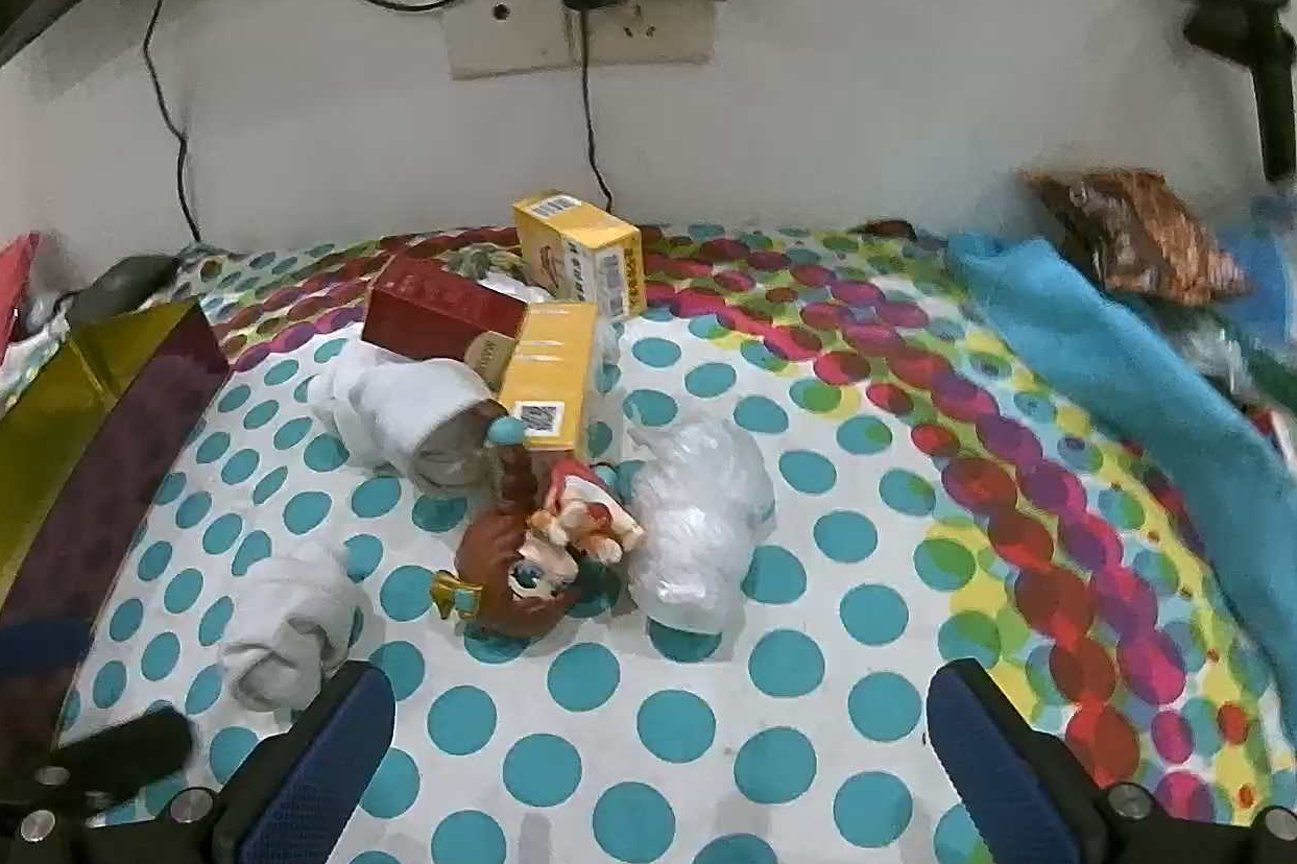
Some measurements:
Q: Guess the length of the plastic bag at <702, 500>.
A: 0.072 m.
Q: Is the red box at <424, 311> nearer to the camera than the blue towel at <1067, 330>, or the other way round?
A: The red box.
